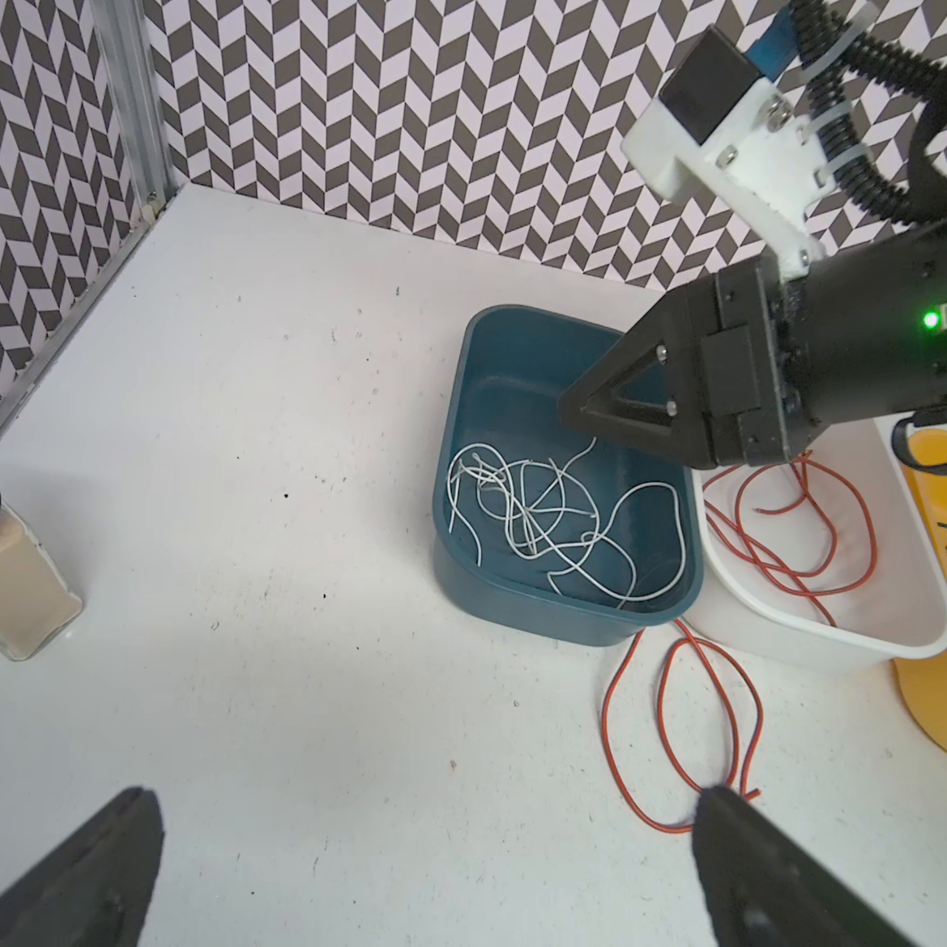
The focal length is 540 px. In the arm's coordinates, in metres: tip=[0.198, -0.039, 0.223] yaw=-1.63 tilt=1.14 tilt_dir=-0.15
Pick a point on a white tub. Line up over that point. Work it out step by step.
White tub: pixel (889, 648)
Where the gripper would land: (305, 894)
Gap right in the picture ~ 0.330 m
Gap up in the picture ~ 0.112 m
Picture right, in the arm's axes = (cos(yaw), sin(yaw)) = (cos(-1.63), sin(-1.63)) = (-0.059, -0.998)
Picture up, in the arm's axes = (-sin(yaw), cos(yaw)) = (0.998, -0.059)
Move = gap right * picture right + gap up * picture up = 0.330 * (-0.059, -0.998) + 0.112 * (0.998, -0.059) = (0.092, -0.336) m
Goal = tip + move = (0.198, -0.039) + (0.092, -0.336) = (0.290, -0.375) m
Distance to move = sqrt(0.092**2 + (-0.336)**2) = 0.348 m
Lined up before the move (within 0.02 m)? 0.348 >= 0.02, so no
